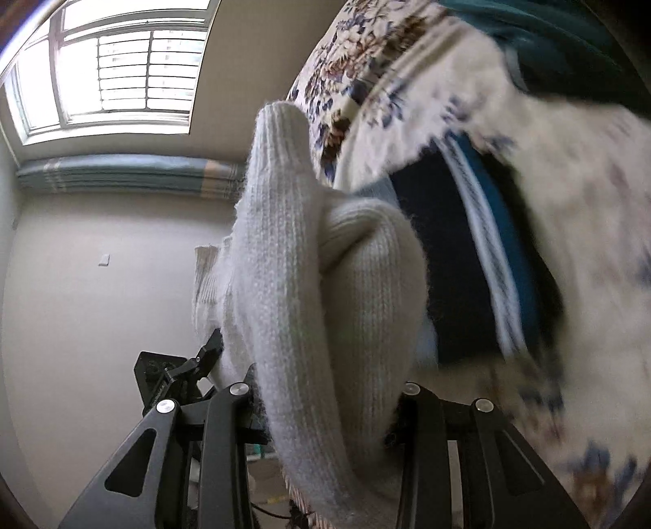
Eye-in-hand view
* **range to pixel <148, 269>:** 1.556 m
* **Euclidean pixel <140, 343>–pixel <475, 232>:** 2.011 m
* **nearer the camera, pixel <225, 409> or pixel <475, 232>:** pixel <225, 409>
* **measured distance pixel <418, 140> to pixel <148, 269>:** 1.913 m
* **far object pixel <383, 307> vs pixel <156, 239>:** pixel <156, 239>
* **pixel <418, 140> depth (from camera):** 0.359 m
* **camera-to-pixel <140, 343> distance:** 1.432 m
